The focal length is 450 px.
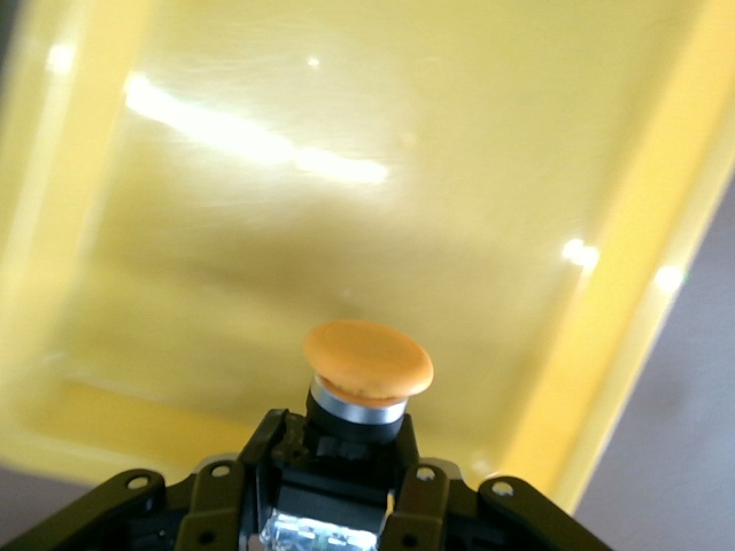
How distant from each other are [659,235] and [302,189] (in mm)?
162

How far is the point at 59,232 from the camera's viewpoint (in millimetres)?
163

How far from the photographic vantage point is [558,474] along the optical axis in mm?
210

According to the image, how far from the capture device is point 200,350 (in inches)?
7.59

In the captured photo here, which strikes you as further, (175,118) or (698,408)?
(698,408)

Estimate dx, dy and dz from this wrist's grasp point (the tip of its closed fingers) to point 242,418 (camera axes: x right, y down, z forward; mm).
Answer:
(-47, 4, 37)

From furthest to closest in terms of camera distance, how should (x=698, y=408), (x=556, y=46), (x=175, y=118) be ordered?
(x=698, y=408), (x=556, y=46), (x=175, y=118)

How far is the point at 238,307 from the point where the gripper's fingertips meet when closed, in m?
0.072

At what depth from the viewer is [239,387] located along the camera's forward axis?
7.81 inches

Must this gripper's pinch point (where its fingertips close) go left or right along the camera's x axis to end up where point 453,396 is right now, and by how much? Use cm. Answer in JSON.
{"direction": "right", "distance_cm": 5.1}

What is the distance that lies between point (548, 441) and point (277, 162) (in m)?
0.182

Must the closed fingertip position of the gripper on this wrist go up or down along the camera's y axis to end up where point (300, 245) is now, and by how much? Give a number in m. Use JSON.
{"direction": "up", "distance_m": 0.074}

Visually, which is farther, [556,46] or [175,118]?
[556,46]

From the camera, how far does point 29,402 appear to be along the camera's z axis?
0.168 m

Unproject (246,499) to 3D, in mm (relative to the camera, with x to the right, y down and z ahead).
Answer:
(-30, 54, 108)

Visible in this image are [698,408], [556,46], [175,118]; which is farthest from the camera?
[698,408]

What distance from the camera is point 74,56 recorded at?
5.69 inches

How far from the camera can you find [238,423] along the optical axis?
20.1 centimetres

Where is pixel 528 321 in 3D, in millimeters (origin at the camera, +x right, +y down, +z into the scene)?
(78, 22, 218)

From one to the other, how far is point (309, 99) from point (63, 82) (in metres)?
0.085

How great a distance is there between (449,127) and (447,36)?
38 mm

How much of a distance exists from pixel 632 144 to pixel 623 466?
0.172 metres

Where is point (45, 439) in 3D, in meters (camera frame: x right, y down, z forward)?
(-0.123, 0.061, 0.166)

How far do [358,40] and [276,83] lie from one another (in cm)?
3.8

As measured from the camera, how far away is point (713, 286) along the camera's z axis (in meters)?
0.232

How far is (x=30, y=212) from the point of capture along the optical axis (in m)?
0.153

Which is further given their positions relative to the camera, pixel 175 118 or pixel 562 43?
pixel 562 43
